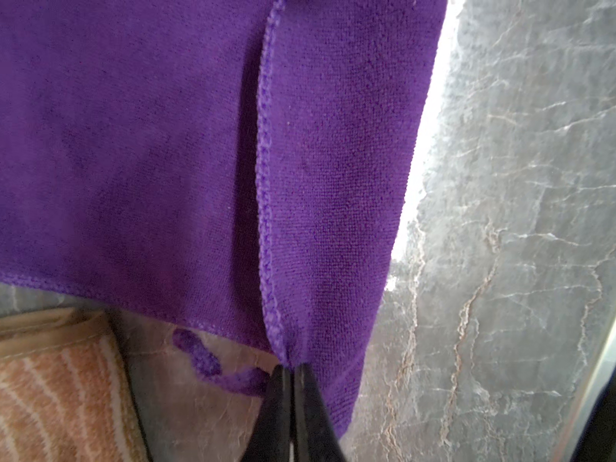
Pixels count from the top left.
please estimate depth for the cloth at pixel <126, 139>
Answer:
around 9.7 centimeters
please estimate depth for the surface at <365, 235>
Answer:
around 10.9 centimeters
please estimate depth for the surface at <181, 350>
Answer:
around 12.3 centimeters
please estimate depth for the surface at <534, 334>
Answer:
around 13.3 centimeters
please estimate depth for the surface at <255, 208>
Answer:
around 10.6 centimeters
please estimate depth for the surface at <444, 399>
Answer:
around 13.8 centimeters
